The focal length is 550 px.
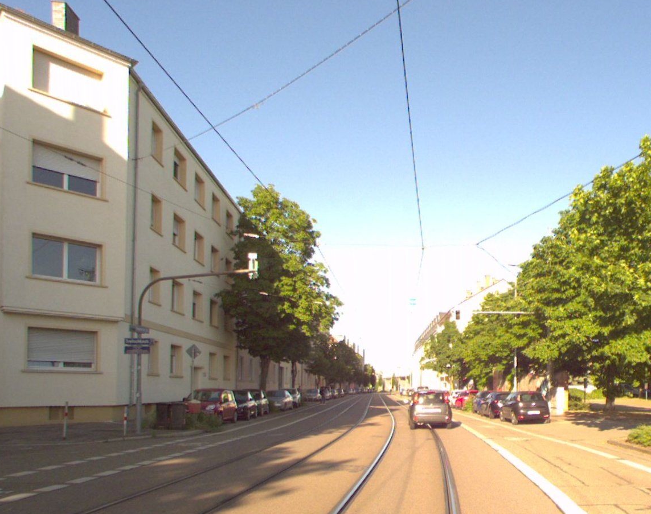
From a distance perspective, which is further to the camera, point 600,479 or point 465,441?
point 465,441

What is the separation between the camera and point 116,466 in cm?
1085

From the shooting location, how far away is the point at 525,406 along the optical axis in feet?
73.1

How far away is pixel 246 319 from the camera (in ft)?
125

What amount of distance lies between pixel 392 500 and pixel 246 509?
1.88 meters

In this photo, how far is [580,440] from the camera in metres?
14.5

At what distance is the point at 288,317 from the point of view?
35769 mm

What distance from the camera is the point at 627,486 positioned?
6994 mm

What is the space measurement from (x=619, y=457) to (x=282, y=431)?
1215cm

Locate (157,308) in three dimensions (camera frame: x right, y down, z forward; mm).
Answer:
(-7233, 2429, 27211)

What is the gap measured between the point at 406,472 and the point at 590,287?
653 cm

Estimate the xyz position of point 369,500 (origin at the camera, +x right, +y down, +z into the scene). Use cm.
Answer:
(57, 322, 714)

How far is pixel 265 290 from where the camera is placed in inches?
1339

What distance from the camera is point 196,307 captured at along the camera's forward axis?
33566 mm

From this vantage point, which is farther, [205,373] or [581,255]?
[205,373]

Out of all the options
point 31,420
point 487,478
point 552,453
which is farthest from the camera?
point 31,420

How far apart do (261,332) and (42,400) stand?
14139mm

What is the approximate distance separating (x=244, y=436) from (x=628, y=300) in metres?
12.1

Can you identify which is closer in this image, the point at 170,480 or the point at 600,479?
the point at 600,479

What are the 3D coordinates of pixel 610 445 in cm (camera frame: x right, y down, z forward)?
(743, 471, 1276)

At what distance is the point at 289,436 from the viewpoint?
1729cm

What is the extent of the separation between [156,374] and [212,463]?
53.7 feet

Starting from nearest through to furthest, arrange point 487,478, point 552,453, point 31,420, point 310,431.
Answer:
point 487,478 → point 552,453 → point 310,431 → point 31,420
